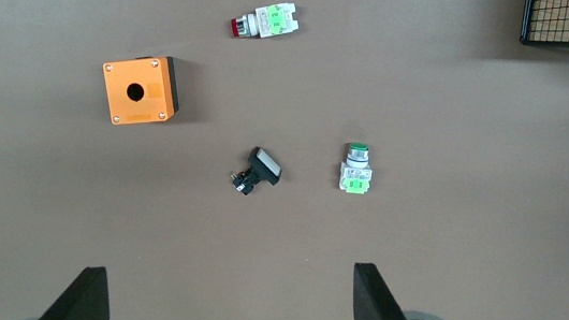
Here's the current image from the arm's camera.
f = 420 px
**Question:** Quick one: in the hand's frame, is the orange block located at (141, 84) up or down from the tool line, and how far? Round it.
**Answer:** 7 cm up

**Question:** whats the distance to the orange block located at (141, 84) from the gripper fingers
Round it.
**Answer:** About 38 cm

